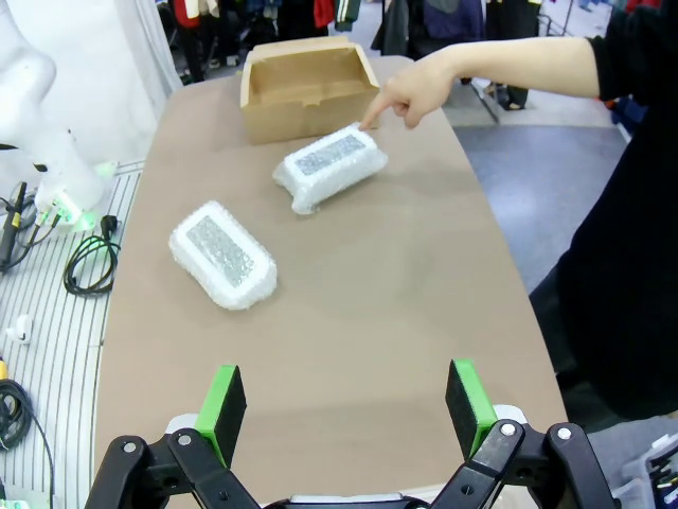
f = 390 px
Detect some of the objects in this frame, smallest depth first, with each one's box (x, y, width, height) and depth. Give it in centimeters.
bubble-wrapped package: [170, 201, 106, 109]; 46.5 cm
bubble-wrapped package: [273, 124, 115, 90]; 56.8 cm
brown cardboard box: [240, 36, 139, 108]; 77.7 cm

